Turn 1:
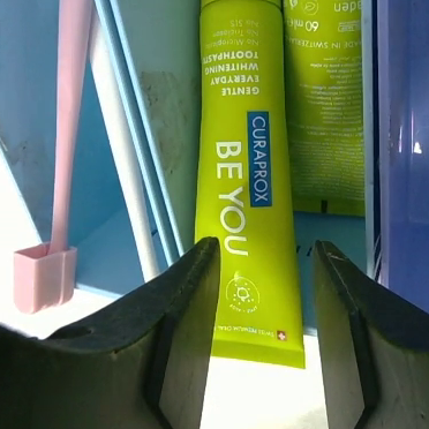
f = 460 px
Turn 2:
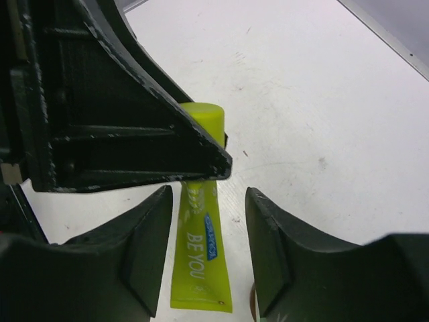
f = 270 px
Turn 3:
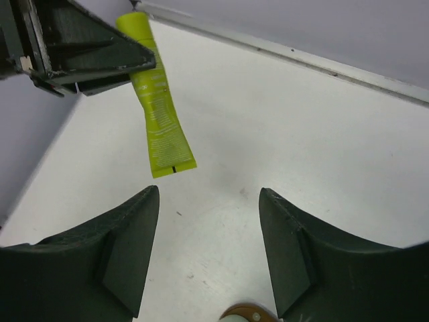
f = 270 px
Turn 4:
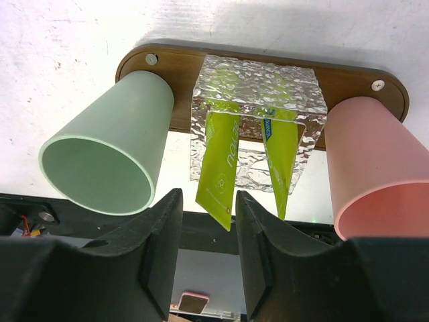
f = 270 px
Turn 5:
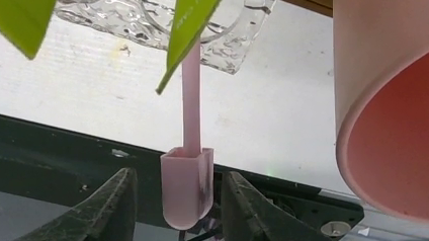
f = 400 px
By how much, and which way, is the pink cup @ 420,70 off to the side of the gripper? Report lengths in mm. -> right 106
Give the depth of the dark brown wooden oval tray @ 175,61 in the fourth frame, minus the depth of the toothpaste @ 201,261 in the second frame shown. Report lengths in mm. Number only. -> 101
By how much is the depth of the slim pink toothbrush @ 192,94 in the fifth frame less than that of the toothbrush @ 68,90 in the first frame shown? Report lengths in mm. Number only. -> 43
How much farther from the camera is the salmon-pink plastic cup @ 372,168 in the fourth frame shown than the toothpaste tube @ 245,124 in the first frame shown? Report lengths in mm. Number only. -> 27
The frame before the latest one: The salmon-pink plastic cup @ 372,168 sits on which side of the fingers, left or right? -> right
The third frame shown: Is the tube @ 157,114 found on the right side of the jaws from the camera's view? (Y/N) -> N
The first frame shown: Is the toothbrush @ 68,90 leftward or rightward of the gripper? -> left
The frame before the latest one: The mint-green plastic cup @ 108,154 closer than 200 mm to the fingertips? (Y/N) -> Y
